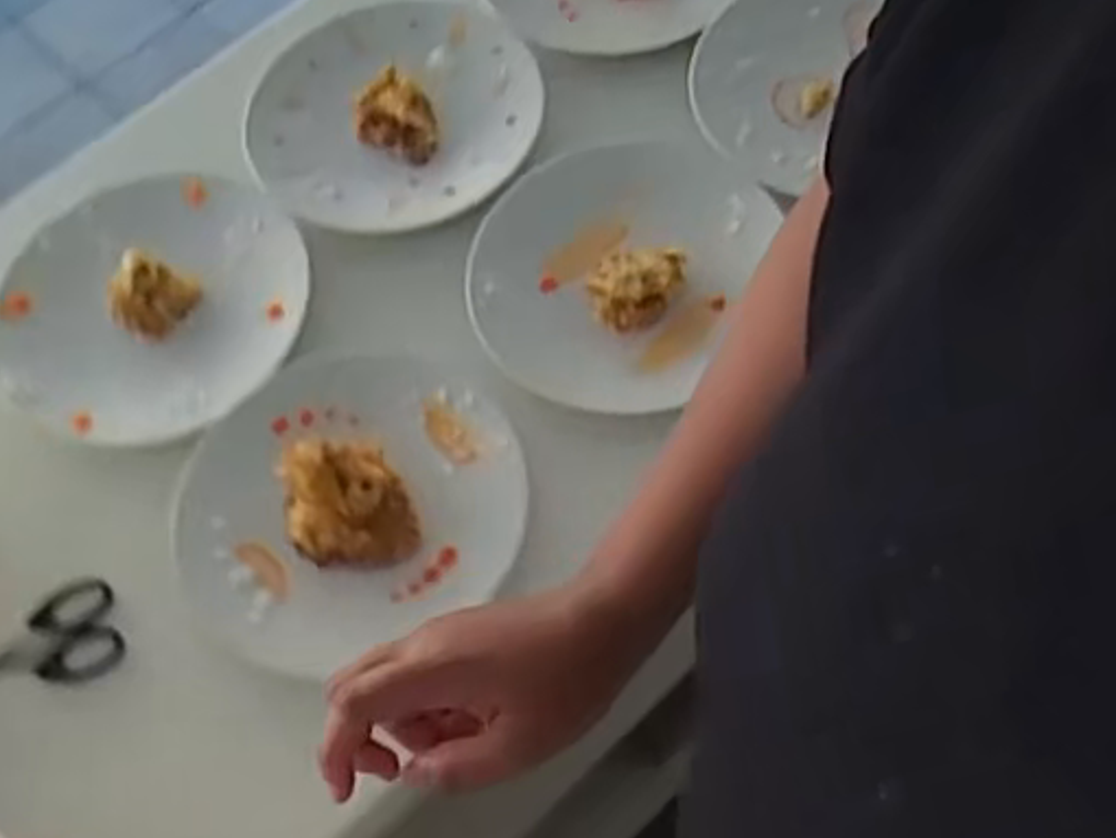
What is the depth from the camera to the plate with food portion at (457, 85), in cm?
92.9
